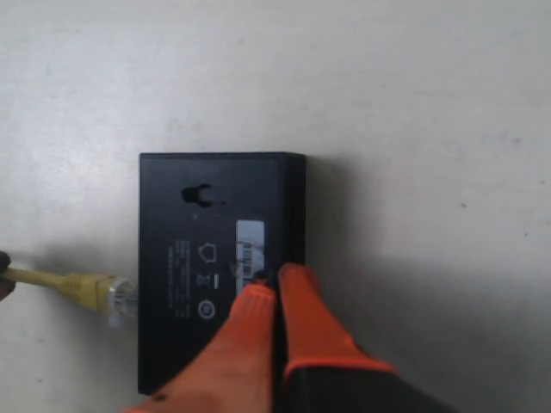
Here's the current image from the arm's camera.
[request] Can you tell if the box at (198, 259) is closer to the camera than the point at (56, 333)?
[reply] Yep.
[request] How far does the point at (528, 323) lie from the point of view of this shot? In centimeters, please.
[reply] 12.1cm.
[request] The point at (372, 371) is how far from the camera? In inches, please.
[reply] 2.8in.
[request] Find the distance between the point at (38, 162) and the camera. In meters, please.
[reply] 0.185m.
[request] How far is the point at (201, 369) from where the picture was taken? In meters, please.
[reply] 0.071m.
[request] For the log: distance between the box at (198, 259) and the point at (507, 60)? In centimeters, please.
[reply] 10.6cm.
